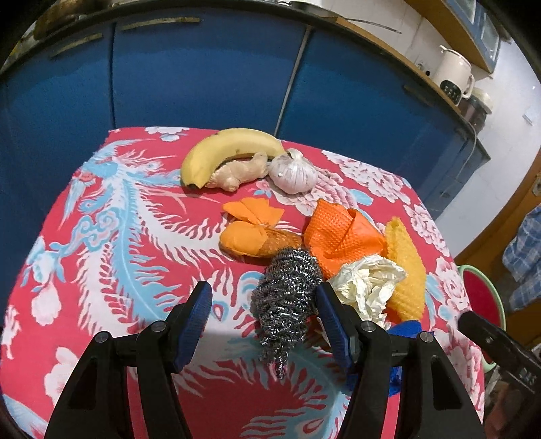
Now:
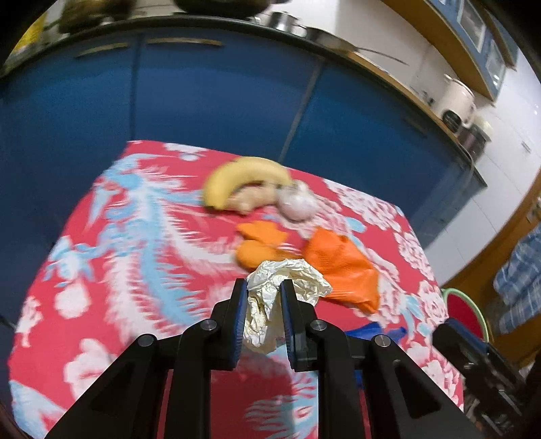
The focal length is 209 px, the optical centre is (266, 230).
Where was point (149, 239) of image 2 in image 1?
[122, 229]
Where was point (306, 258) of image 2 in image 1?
[310, 239]
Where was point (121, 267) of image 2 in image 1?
[92, 264]
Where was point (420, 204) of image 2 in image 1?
[426, 176]
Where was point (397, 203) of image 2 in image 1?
[403, 174]
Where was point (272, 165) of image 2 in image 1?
[261, 135]
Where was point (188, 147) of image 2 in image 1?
[170, 128]
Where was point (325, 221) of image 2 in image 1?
[326, 193]
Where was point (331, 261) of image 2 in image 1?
[340, 241]
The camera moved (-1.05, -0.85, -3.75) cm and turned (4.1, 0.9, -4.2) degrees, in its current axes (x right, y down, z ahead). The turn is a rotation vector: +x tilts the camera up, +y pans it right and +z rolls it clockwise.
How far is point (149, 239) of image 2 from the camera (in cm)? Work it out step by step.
Same point in image 1: (122, 229)
Lens distortion: too large to triangulate
Depth ≈ 18.7 cm
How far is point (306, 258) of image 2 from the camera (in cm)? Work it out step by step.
Same point in image 1: (310, 239)
Lens distortion: small
Without the rotation = (310, 239) rotated by (-4.1, -0.9, 4.2) degrees = (306, 257)
Shift in y = 257 − 258 = -1 px, too small to triangulate
Depth ≈ 21.2 cm
